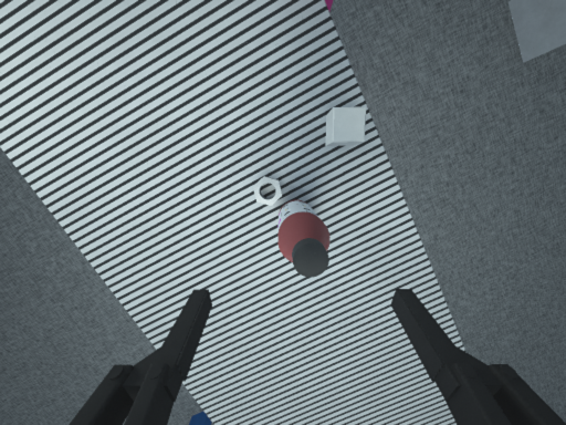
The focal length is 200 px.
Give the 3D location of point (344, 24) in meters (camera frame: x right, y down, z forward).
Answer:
(0.312, -0.952, 1.036)

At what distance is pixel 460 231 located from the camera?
126.3 cm

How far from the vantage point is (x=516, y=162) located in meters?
1.184

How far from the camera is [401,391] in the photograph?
1.311 ft

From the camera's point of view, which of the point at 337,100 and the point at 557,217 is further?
the point at 557,217

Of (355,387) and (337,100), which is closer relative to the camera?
(337,100)

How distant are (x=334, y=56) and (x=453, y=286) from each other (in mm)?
1641

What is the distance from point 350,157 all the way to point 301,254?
206 mm

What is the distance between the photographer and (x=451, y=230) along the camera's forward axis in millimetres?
1261

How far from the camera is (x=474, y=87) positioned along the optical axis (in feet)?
3.617

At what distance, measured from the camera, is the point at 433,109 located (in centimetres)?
112.0

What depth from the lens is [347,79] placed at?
0.289 m

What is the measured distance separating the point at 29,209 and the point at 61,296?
0.568 m

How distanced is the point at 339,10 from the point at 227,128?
1204mm

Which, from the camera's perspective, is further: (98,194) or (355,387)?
(355,387)

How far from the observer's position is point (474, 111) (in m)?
1.126

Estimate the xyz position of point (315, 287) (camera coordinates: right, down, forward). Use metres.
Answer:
(0.056, 0.129, 0.353)
